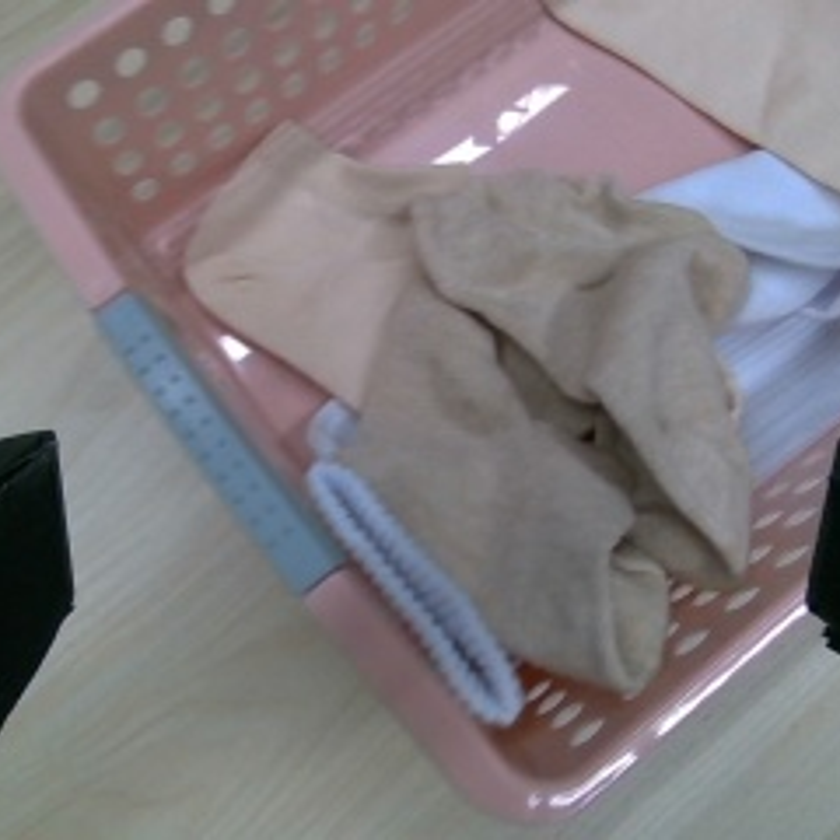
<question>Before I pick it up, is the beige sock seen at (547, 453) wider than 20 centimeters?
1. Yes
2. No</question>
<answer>2.</answer>
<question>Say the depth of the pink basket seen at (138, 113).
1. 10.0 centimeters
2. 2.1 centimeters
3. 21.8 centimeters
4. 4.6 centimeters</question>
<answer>3.</answer>
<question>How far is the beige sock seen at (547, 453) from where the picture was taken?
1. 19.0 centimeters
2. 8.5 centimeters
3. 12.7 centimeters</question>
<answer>1.</answer>
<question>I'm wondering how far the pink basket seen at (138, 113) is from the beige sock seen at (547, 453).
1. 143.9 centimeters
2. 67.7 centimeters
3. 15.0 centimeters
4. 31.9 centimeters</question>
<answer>3.</answer>
